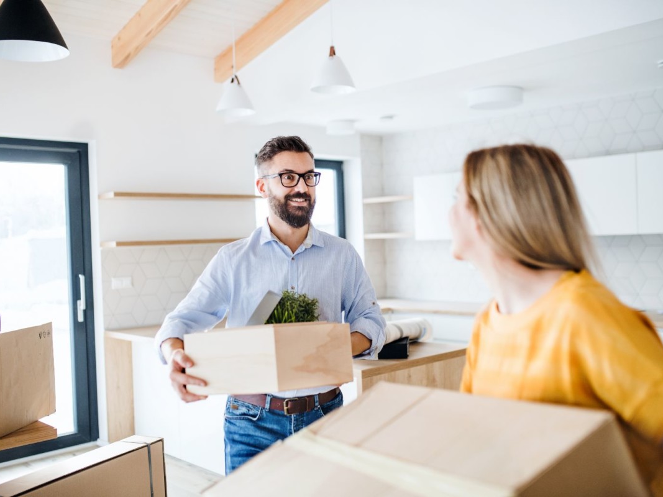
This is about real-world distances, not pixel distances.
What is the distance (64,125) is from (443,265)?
336 cm

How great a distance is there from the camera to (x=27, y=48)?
8.41ft

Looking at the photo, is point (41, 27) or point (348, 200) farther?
point (348, 200)

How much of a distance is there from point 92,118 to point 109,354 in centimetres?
159

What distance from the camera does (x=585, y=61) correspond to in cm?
359

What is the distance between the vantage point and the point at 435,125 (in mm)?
5721

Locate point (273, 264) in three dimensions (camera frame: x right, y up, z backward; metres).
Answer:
(-0.18, -0.05, -1.97)

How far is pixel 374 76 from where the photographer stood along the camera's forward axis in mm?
3892

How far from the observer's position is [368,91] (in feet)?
13.1

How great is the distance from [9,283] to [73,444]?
1.16 m

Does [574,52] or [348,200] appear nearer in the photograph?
[574,52]

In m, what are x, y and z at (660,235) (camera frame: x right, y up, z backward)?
(2.31, 0.09, -4.44)

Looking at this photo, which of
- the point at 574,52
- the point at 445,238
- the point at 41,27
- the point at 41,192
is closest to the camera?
the point at 41,27

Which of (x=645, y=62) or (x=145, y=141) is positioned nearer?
(x=645, y=62)

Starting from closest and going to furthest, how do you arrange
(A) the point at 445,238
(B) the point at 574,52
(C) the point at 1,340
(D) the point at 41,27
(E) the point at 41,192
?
(C) the point at 1,340, (D) the point at 41,27, (B) the point at 574,52, (E) the point at 41,192, (A) the point at 445,238

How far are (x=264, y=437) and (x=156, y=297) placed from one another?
2.86 metres

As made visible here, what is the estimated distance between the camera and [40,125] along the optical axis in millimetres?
3960

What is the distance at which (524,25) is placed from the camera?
3172 mm

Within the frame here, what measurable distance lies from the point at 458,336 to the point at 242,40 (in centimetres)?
275

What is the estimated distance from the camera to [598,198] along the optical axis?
14.6 ft

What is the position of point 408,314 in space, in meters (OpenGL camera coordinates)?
(0.64, -0.55, -5.28)

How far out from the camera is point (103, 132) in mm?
4238

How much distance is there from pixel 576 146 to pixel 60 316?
3.96 m
